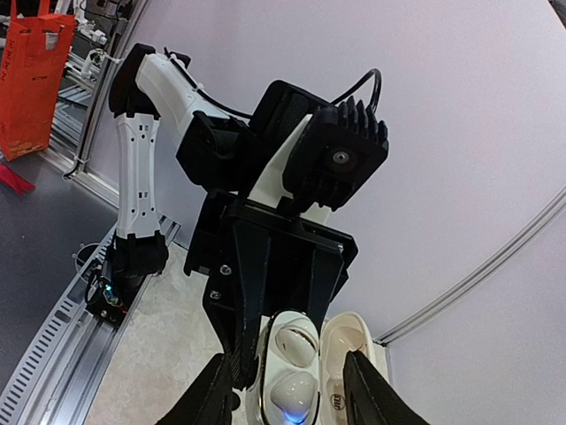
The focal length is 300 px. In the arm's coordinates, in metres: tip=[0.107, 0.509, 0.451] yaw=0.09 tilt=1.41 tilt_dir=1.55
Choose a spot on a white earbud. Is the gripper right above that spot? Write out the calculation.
White earbud: pixel (292, 394)
Spot straight below the gripper: (285, 368)
Error right in the image ~ 0.001 m
Error up in the image ~ -0.009 m
Image right, in the arm's axes = (cos(yaw), sin(yaw)) = (cos(0.09), sin(0.09)) = (0.996, 0.090)
Image up, in the arm's axes = (-sin(yaw), cos(yaw)) = (-0.090, 0.996)
Move = error right * image right + error up * image up = 0.001 * (0.996, 0.090) + (-0.009) * (-0.090, 0.996) = (0.002, -0.009) m
New position = tip + move = (0.107, 0.509) + (0.002, -0.009) = (0.109, 0.500) m
Distance to move = sqrt(0.002**2 + (-0.009)**2) = 0.009 m
Lined up (within 0.02 m)? 0.009 < 0.02, so yes
